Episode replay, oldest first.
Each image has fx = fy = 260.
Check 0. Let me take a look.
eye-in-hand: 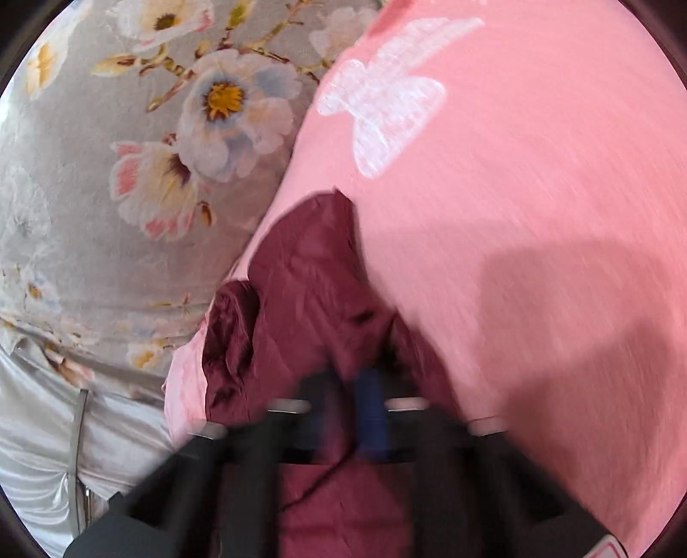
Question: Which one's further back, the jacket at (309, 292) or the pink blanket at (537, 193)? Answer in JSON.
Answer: {"result": "jacket"}

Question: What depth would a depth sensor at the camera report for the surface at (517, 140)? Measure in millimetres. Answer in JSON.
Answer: {"result_mm": 96}

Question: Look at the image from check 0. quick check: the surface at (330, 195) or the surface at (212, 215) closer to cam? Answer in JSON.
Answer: {"result": "surface at (330, 195)"}

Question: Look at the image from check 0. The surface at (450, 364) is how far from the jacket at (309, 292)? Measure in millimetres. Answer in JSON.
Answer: {"result_mm": 98}

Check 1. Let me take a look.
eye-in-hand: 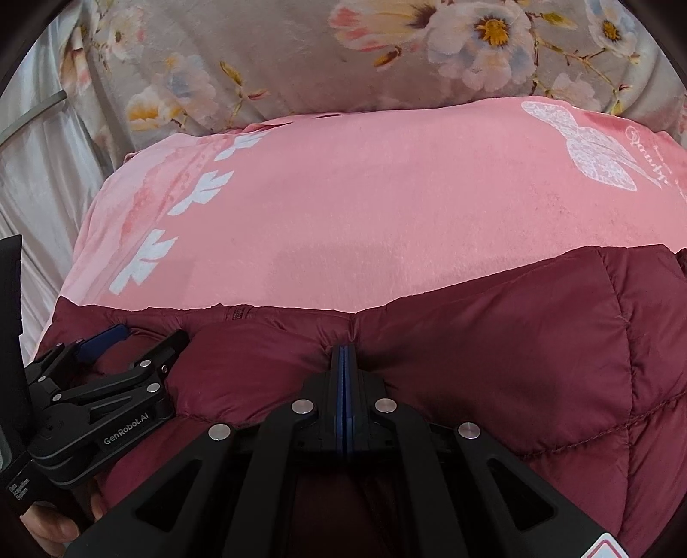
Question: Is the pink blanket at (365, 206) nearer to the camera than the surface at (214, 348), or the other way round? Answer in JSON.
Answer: {"result": "surface at (214, 348)"}

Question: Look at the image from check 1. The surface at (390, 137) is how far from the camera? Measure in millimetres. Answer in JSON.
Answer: {"result_mm": 296}

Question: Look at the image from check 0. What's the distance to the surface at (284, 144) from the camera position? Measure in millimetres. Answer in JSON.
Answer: {"result_mm": 401}

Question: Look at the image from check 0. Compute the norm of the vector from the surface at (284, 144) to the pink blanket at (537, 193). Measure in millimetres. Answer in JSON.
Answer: {"result_mm": 421}

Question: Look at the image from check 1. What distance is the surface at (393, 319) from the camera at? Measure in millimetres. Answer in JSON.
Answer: {"result_mm": 128}

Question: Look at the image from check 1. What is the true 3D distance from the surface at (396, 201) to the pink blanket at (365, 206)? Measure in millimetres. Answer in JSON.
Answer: {"result_mm": 27}

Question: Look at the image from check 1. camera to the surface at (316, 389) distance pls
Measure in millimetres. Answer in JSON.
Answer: {"result_mm": 93}

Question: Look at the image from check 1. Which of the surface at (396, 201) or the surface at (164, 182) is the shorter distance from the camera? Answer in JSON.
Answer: {"result": "surface at (396, 201)"}

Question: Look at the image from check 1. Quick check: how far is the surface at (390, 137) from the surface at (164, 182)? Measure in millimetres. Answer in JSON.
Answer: {"result_mm": 402}

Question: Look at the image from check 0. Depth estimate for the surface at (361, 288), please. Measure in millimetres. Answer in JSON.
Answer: {"result_mm": 152}

